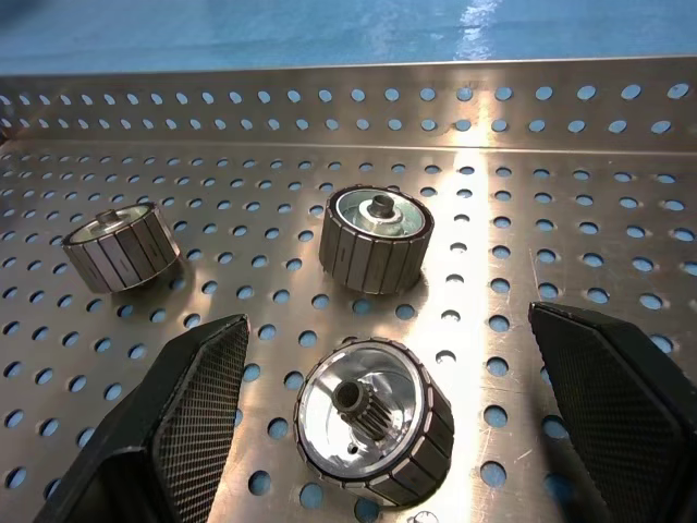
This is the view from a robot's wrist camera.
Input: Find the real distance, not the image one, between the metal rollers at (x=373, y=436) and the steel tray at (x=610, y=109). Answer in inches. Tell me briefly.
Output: I get 6.5 inches.
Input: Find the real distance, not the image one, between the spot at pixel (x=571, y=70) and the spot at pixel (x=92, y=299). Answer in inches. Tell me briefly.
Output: I get 8.5 inches.
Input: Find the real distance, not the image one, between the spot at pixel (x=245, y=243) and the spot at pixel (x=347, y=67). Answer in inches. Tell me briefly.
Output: I get 3.6 inches.
